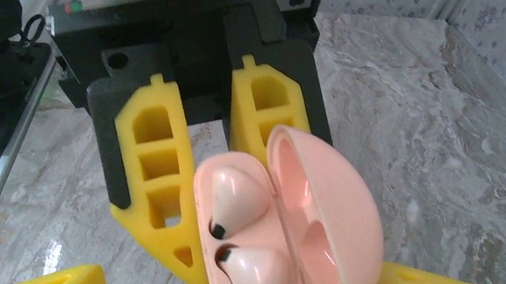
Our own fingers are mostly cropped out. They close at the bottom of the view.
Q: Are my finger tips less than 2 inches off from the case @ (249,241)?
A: yes
